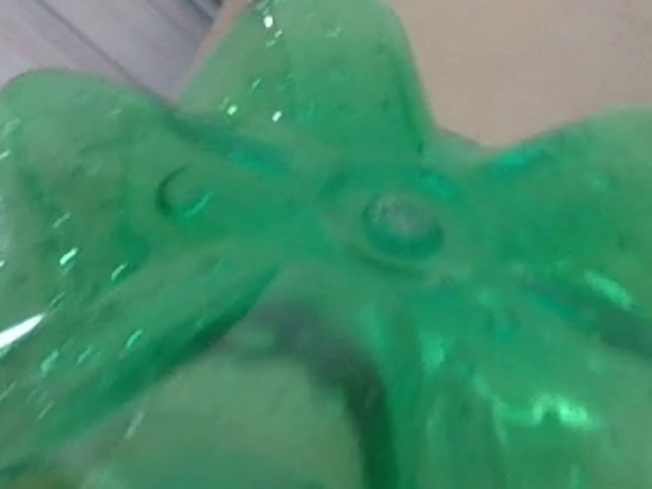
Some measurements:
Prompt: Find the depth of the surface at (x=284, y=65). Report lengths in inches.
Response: It's roughly 2.7 in from the lens.

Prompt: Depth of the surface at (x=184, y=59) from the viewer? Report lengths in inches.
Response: The depth is 34.7 in.

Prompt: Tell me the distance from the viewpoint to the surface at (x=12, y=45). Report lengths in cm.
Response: 75.8 cm, roughly.

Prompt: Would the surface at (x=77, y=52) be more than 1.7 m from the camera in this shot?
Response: No

